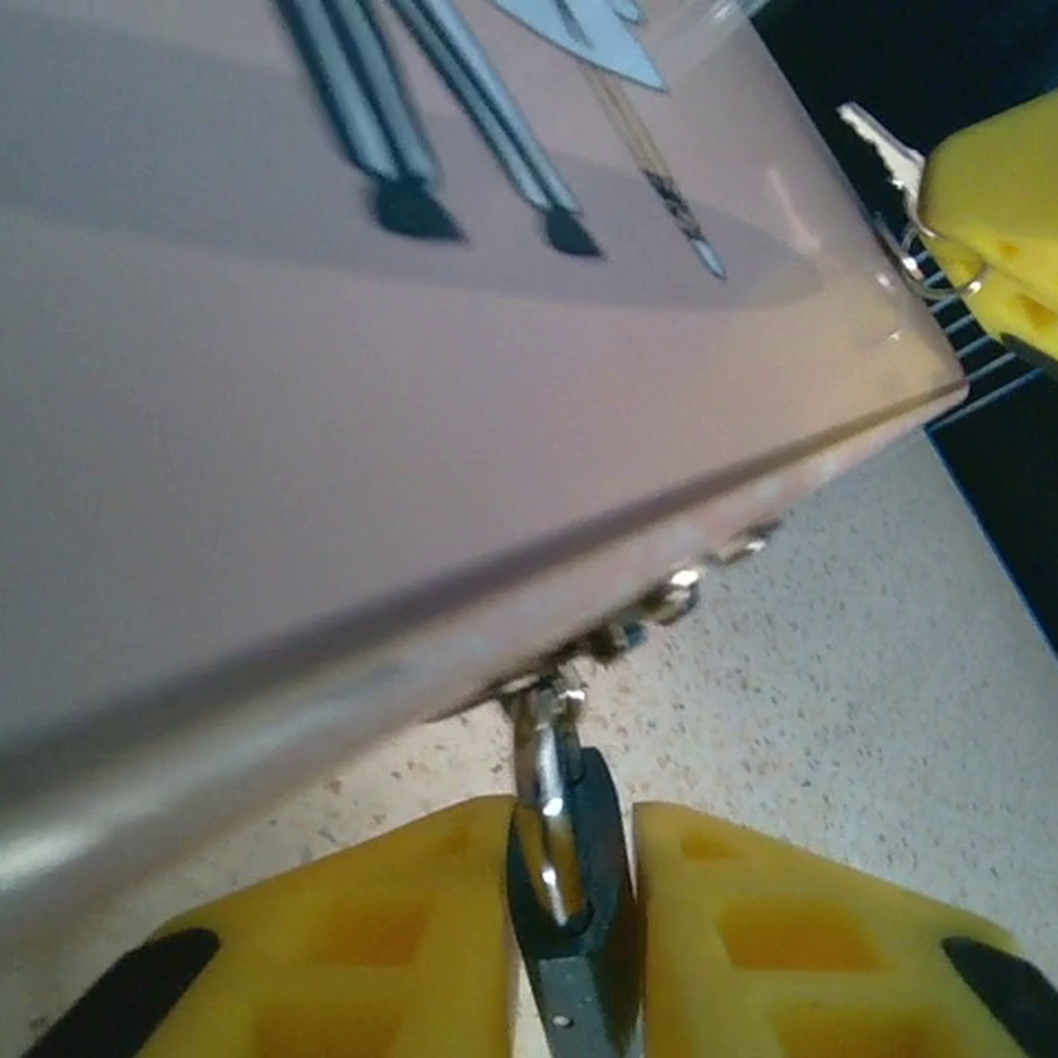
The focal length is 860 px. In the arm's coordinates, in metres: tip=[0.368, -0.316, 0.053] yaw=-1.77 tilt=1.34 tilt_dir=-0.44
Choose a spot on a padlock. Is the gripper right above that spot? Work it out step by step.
Padlock: at (571, 988)
Where the gripper would land: (358, 928)
Gap right in the image ~ -0.009 m, after correcting for the viewing angle (in raw pixels, the point is right of the landing spot)
Gap up in the image ~ -0.018 m
Image right, in the arm's axes = (cos(yaw), sin(yaw)) = (cos(-1.77), sin(-1.77)) = (-0.198, -0.980)
Image up, in the arm's axes = (-sin(yaw), cos(yaw)) = (0.980, -0.198)
Move = gap right * image right + gap up * image up = -0.009 * (-0.198, -0.980) + (-0.018) * (0.980, -0.198) = (-0.016, 0.012) m
New position = tip + move = (0.368, -0.316) + (-0.016, 0.012) = (0.352, -0.304) m
Length of the move = sqrt((-0.016)**2 + 0.012**2) = 0.02000 m
Lined up (within 0.02 m)? 0.02000 >= 0.02, so no
